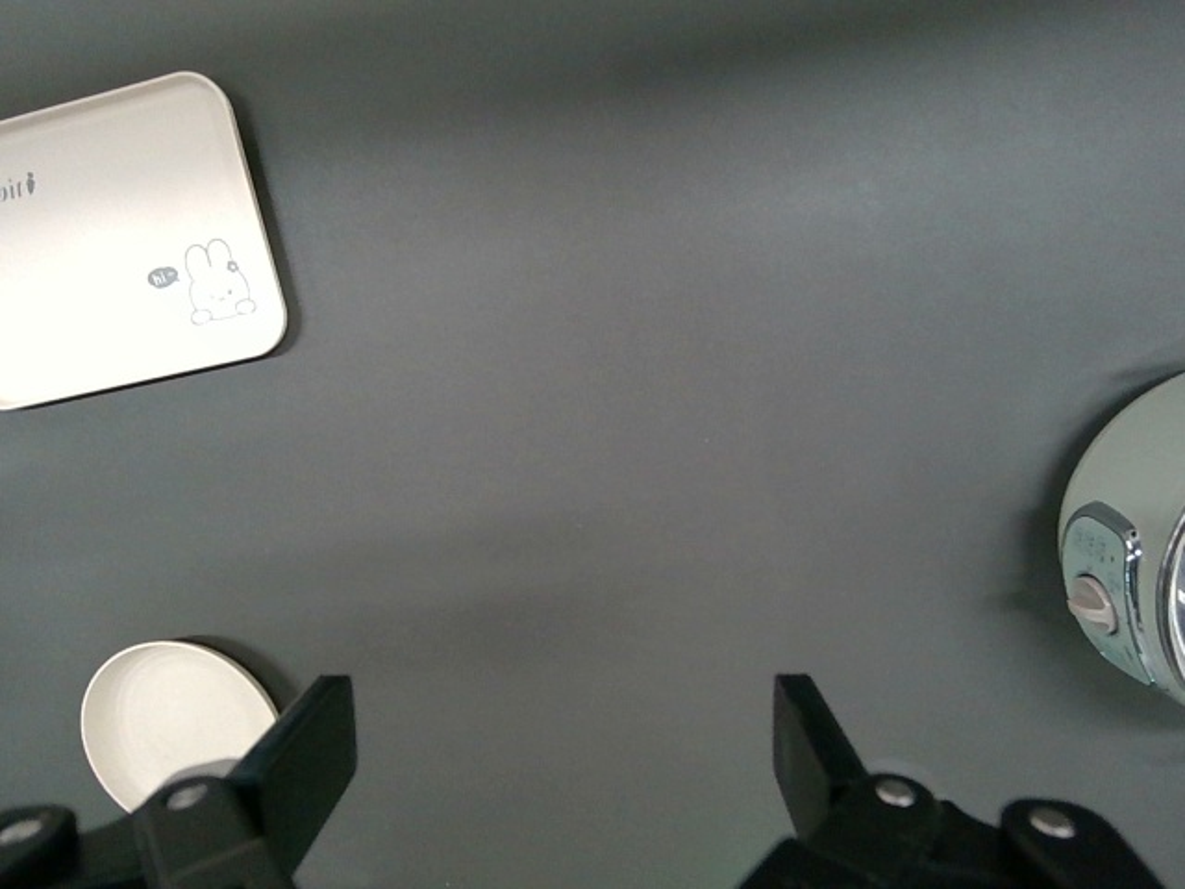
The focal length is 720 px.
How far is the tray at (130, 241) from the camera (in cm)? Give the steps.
Real size ≈ 22.7 cm
Edges: (88, 99), (148, 380)
Size in pixels = sqrt((148 - 88)^2 + (380 - 99)^2) = 287 px
Depth = focal length * real size / size in pixels = 720 * 22.7 / 287 = 56.9 cm
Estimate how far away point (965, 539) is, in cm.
56.4
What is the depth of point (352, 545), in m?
0.624
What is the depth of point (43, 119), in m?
0.577
